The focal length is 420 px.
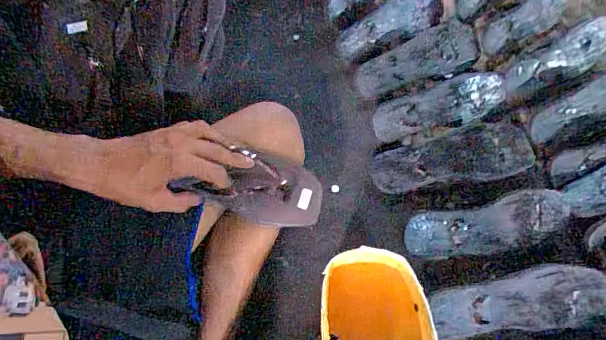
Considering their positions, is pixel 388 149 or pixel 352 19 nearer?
pixel 388 149

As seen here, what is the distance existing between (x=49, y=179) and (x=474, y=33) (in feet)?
2.361

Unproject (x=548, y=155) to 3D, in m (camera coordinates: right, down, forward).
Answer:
(0.381, -0.023, 0.653)

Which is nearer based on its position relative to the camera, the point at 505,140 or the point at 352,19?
the point at 505,140

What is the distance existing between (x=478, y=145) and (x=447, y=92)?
0.330ft

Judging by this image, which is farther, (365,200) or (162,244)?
(365,200)

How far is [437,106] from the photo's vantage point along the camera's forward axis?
67.8 centimetres

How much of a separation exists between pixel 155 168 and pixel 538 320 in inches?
20.13

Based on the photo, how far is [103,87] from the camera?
59.7 centimetres

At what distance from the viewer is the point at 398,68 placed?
70.8 cm

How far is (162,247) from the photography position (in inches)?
18.29

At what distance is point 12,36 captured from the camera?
508 millimetres

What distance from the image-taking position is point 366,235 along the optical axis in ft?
1.965

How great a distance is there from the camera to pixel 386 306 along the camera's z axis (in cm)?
50.8

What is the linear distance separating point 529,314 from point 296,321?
303 millimetres

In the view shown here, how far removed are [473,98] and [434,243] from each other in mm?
257

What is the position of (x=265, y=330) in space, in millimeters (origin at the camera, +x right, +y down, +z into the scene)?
(-48, 204, 535)

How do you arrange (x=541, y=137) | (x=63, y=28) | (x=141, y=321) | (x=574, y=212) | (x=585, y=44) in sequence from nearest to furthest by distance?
1. (x=141, y=321)
2. (x=63, y=28)
3. (x=574, y=212)
4. (x=541, y=137)
5. (x=585, y=44)

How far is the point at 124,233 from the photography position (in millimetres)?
440

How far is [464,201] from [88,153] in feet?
1.616

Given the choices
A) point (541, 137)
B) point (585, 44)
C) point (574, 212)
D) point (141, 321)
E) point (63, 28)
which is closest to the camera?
point (141, 321)

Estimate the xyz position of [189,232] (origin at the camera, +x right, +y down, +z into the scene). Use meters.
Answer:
(-0.131, 0.072, 0.485)

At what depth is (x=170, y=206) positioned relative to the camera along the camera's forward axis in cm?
46.6
